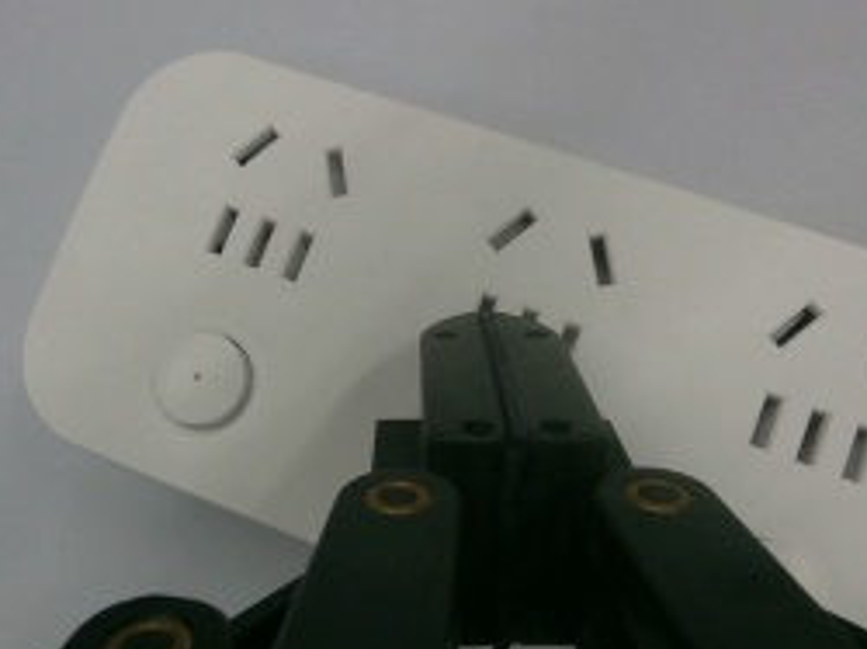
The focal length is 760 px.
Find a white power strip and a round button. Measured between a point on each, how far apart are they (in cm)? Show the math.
White power strip: at (664, 314), depth ≈ 10.8 cm
Round button: at (202, 376), depth ≈ 11.2 cm
Difference in the image plane ≈ 6.8 cm
Depth difference = 11.2 − 10.8 = 0.4 cm
Distance = √(difference in the image plane² + depth difference²) = √(6.8² + 0.4²) = 6.8 cm
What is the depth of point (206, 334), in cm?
11.2
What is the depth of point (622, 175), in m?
0.11
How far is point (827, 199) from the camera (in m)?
0.14
